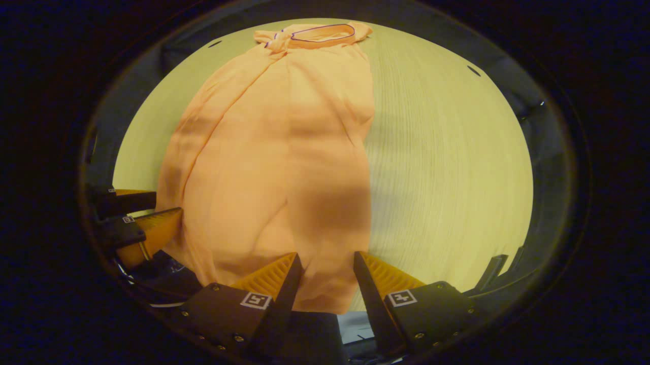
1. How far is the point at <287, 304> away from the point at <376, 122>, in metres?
0.19
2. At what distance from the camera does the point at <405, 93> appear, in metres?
0.16
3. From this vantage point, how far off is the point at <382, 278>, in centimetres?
9
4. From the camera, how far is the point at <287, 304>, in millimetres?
77
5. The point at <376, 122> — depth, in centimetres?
15
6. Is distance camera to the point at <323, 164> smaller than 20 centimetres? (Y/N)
Y
